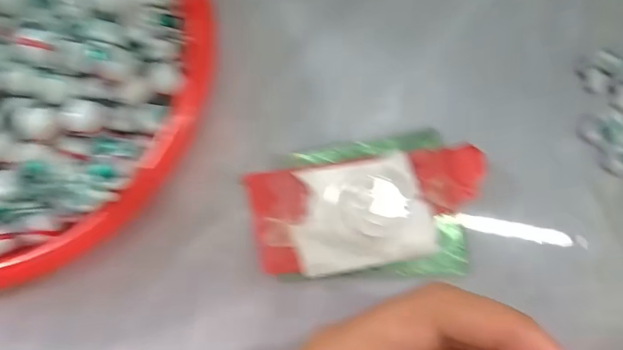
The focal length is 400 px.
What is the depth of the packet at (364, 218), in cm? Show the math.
Opposite edges: (250, 209), (485, 174)
Physical size ≈ 10.9 cm
Size in pixels = √((485 − 250)² + (209 − 174)²) = 238 px
Distance from the camera = focal length × physical size / size in pixels = 400 × 10.9 / 238 = 18.3 cm
